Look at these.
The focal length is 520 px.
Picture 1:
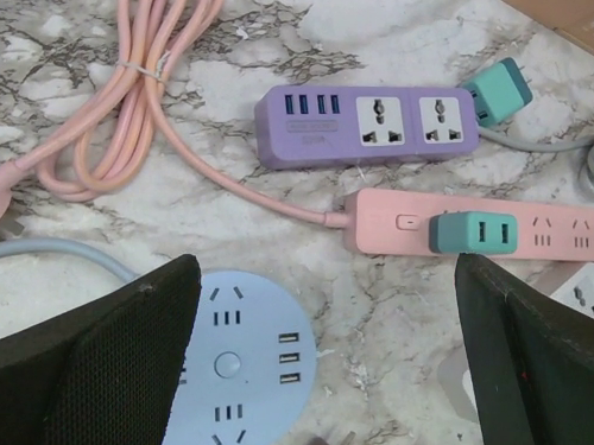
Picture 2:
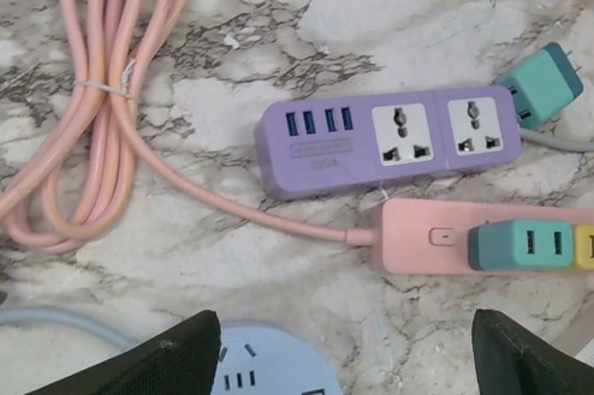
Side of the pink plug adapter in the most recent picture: right.
